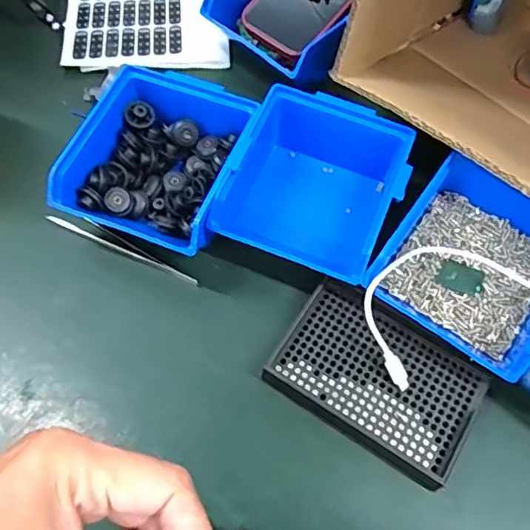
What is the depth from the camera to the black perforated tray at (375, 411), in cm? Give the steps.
Edges: (291, 326), (465, 440)
Physical size parallel to the image plane ≈ 14.3 cm
Size in the image = √((465 - 291)² + (440 - 326)²) = 208 px
Focal length ≈ 550 px
Distance = focal length × physical size / size in the image = 550 × 14.3 / 208 = 37.8 cm
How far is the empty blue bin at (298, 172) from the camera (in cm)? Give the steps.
Edges: (231, 153), (387, 212)
Physical size parallel to the image plane ≈ 12.7 cm
Size in the image = √((387 - 231)² + (212 - 153)²) = 167 px
Distance = focal length × physical size / size in the image = 550 × 12.7 / 167 = 41.8 cm
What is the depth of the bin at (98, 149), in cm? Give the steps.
Edges: (48, 174), (212, 236)
Physical size parallel to the image plane ≈ 13.7 cm
Size in the image = √((212 - 48)² + (236 - 174)²) = 175 px
Distance = focal length × physical size / size in the image = 550 × 13.7 / 175 = 43.1 cm
